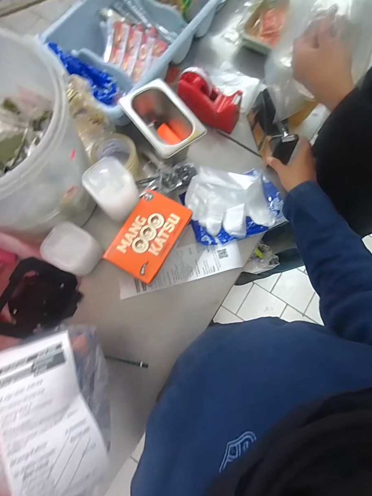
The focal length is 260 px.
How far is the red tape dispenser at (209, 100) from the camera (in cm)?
61.9
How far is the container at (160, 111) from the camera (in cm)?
58.6
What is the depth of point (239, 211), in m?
0.562
